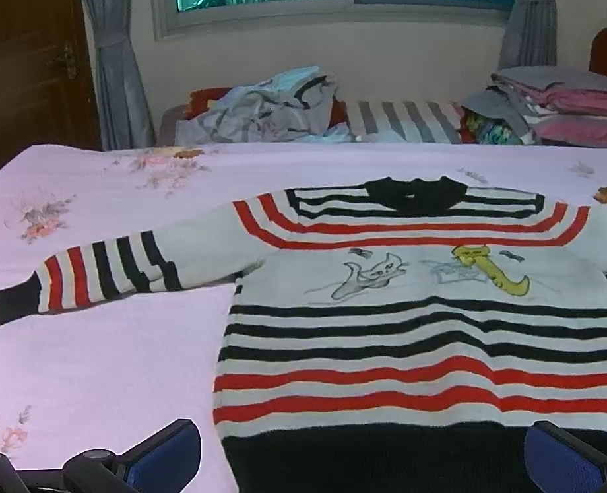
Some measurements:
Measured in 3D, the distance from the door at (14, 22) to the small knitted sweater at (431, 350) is 256 cm.
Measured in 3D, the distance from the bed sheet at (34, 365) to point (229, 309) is 24 cm.
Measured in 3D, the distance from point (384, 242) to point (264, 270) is 16 cm.
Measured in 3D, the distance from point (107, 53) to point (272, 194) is 170 cm.
